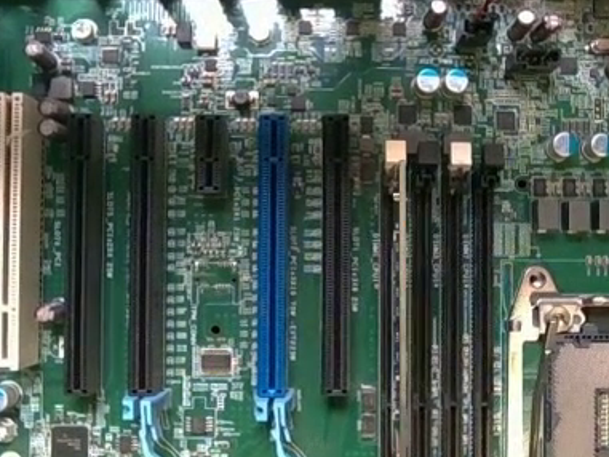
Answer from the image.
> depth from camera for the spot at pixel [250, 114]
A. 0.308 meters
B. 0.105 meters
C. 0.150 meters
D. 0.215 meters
D
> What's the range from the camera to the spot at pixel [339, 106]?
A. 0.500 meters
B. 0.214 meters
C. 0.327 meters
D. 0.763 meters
B
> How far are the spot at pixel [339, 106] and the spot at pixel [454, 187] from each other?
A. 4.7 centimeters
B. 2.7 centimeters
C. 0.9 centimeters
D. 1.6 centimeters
A
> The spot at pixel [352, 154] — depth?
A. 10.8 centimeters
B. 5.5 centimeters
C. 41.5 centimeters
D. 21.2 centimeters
D
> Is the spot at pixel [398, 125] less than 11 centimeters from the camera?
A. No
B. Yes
A
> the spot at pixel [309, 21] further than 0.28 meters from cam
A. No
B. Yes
A
